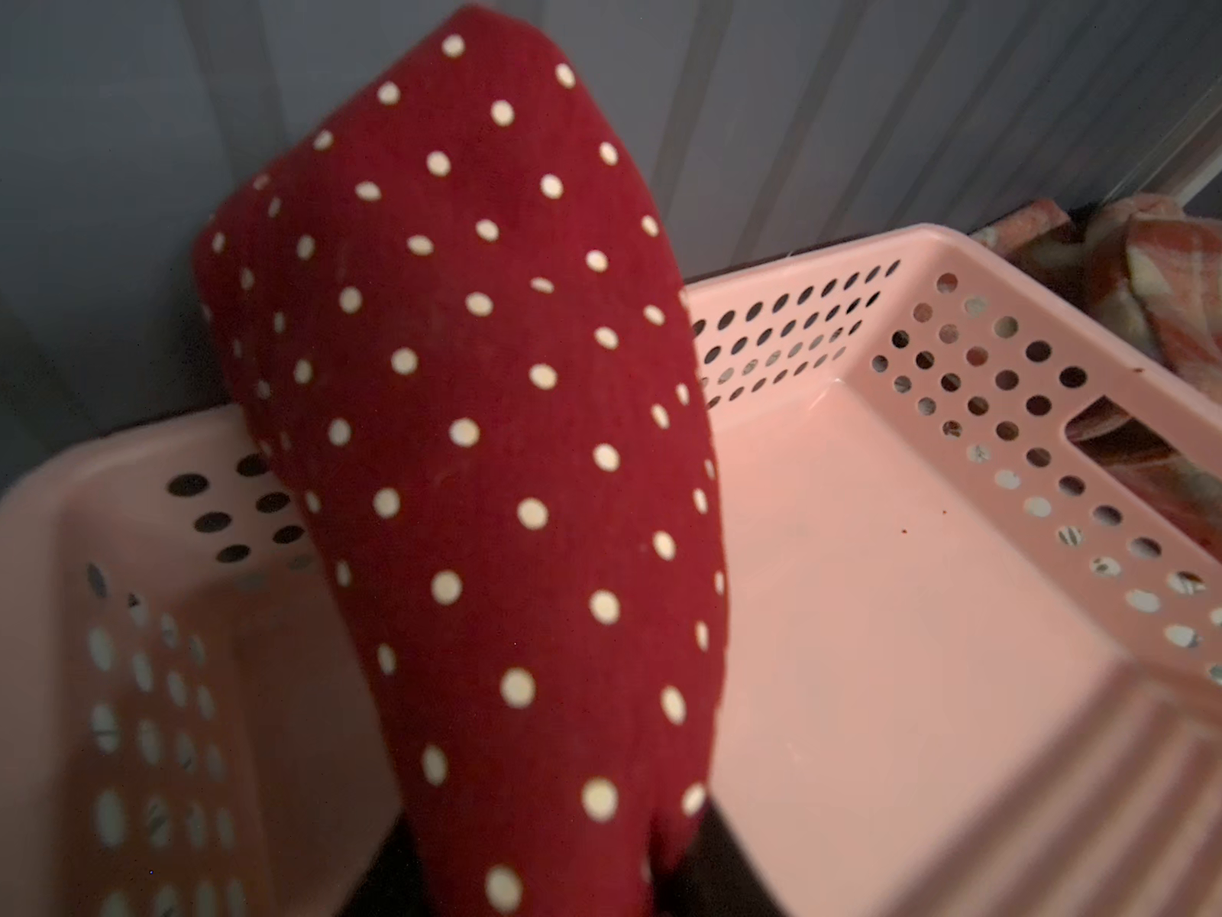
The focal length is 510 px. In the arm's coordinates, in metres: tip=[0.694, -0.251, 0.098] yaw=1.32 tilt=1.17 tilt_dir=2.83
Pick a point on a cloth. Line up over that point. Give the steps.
Cloth: pixel (437, 275)
Spot straight below the gripper: (550, 748)
Gap right in the picture ≈ -0.025 m
Gap up in the picture ≈ 0.049 m
Picture right, in the arm's axes = (cos(yaw), sin(yaw)) = (cos(1.32), sin(1.32)) = (0.248, 0.969)
Picture up, in the arm's axes = (-sin(yaw), cos(yaw)) = (-0.969, 0.248)
Move = gap right * picture right + gap up * picture up = -0.025 * (0.248, 0.969) + 0.049 * (-0.969, 0.248) = (-0.054, -0.012) m
Goal = tip + move = (0.694, -0.251) + (-0.054, -0.012) = (0.640, -0.263) m
Length of the move = sqrt((-0.054)^2 + (-0.012)^2) = 0.055 m
Lined up before moving (within 0.02 m)? 0.055 >= 0.02, so no
